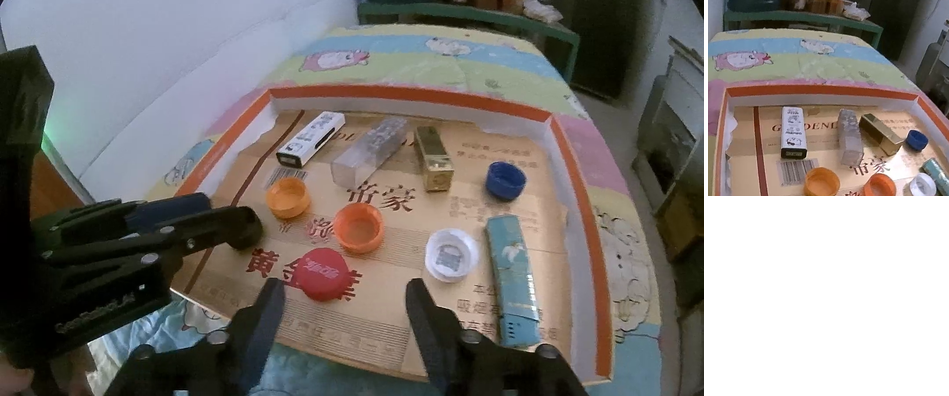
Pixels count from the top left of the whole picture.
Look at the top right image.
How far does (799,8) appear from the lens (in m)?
0.965

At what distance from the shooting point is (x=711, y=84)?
0.931ft

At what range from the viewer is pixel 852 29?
2.227 metres

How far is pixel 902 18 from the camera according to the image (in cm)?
208.9

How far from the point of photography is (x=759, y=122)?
22.5 centimetres

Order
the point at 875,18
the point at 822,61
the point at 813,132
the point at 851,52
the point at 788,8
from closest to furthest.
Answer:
the point at 813,132
the point at 822,61
the point at 851,52
the point at 788,8
the point at 875,18

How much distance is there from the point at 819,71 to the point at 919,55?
2173 millimetres

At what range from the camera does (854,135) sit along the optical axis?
0.206 meters

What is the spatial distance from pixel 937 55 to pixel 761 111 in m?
1.530

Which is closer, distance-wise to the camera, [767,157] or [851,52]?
[767,157]

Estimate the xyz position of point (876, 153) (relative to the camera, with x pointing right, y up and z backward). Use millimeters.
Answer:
(56, -62, -220)

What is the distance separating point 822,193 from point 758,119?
0.122 metres

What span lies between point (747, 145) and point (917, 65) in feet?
7.801

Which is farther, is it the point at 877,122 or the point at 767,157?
the point at 877,122

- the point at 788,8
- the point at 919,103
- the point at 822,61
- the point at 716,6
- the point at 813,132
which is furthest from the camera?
the point at 788,8

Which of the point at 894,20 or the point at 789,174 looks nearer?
the point at 789,174

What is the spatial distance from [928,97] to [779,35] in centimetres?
139.0

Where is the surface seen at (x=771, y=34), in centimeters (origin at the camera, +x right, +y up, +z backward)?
(-16.2, 19.8, -56.6)

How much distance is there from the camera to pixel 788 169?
0.174 metres

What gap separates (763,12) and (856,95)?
2.543 ft

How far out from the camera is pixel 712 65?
34.7 centimetres

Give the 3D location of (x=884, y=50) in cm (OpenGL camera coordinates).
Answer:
(65.0, 57.9, -227.1)

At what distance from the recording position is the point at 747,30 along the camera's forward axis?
0.586 m
